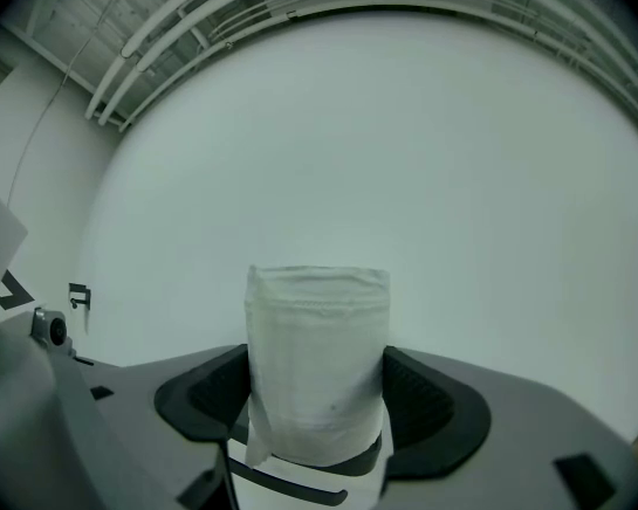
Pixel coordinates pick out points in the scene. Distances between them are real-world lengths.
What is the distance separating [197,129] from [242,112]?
4.89 inches

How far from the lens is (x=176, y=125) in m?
0.333

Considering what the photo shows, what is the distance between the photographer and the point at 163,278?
24.6 cm

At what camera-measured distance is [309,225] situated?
0.216 meters

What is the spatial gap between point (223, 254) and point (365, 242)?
0.190 meters

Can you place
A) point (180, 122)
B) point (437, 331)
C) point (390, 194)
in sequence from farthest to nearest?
point (180, 122)
point (390, 194)
point (437, 331)

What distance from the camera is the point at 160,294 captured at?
0.793 feet

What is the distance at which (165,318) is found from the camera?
0.755ft

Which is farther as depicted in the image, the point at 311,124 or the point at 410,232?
the point at 311,124

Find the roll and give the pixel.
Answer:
(316, 356)

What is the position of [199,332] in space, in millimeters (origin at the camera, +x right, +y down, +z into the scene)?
(-174, 112, 214)

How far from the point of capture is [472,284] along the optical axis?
16.0 cm

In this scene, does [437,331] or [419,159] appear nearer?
[437,331]

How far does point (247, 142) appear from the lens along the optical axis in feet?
0.864

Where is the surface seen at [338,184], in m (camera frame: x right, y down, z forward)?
(0.026, -0.092, 0.220)

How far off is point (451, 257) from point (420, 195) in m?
0.082

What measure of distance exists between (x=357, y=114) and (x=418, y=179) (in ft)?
0.490

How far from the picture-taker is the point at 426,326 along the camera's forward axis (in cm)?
16.3
